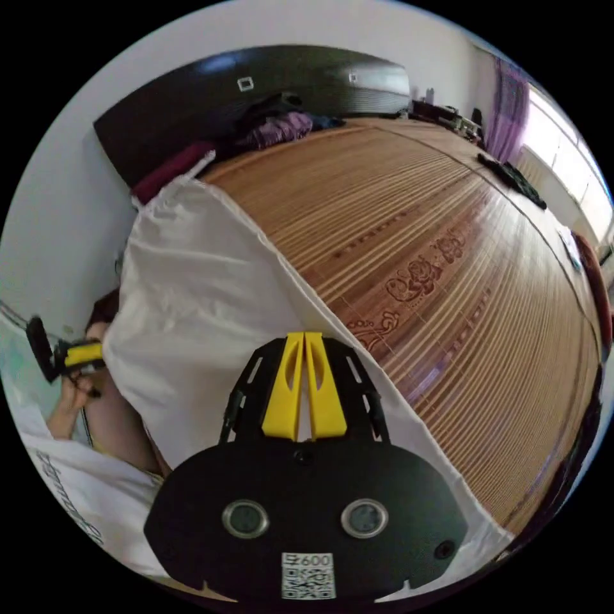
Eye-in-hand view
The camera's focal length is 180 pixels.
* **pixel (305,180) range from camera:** 406 mm
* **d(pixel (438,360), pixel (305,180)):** 497 mm
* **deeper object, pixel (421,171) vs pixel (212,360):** pixel (421,171)
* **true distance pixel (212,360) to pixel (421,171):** 729 mm
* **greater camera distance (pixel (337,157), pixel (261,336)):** pixel (337,157)
